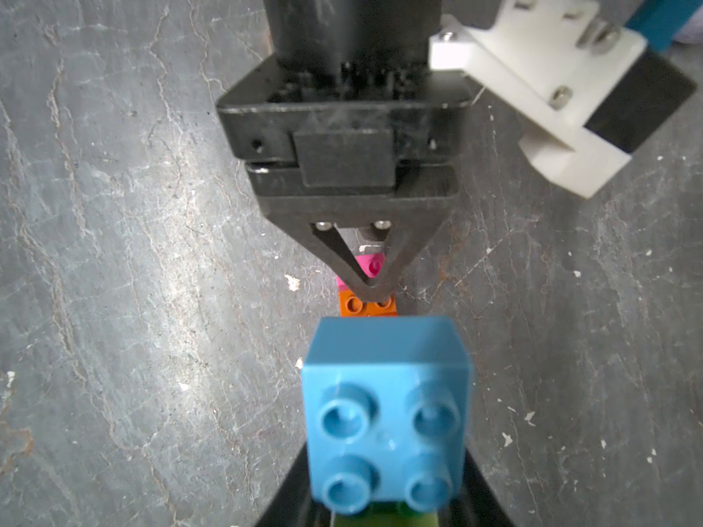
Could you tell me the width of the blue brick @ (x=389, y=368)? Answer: Approximately 3.3 cm
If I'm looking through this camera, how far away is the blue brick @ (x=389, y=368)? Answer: Approximately 5.9 cm
